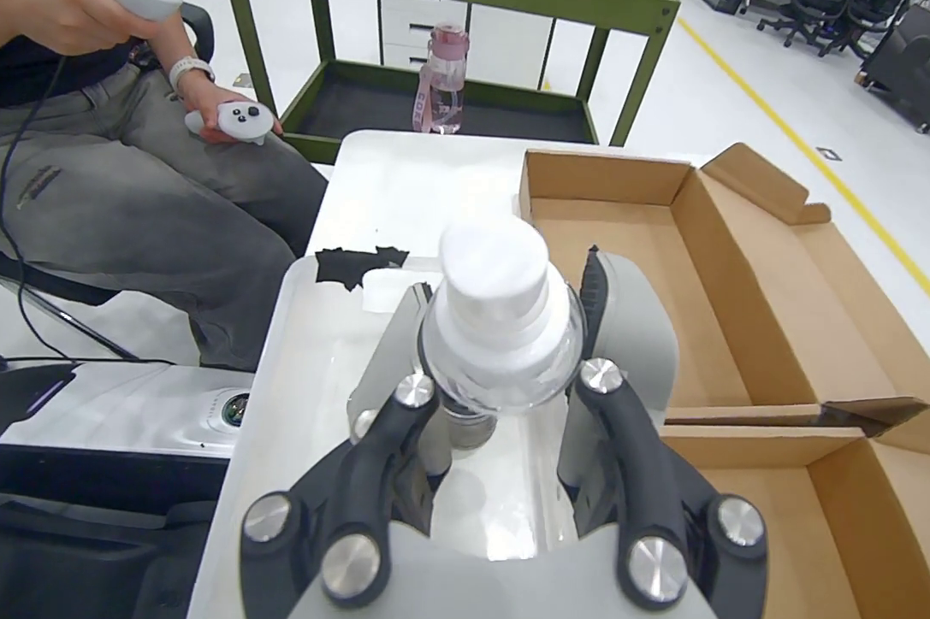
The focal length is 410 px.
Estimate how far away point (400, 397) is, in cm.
8.7
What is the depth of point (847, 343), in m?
0.420
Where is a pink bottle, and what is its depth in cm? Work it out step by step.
Location: (439, 100)
Edge pixels: (419, 76), (463, 80)
Size in pixels = sqrt((463 - 419)^2 + (80 - 76)^2) = 44 px
Real size ≈ 9.4 cm
Depth = focal length * real size / size in pixels = 410 * 9.4 / 44 = 87.6 cm
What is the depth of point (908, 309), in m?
1.438
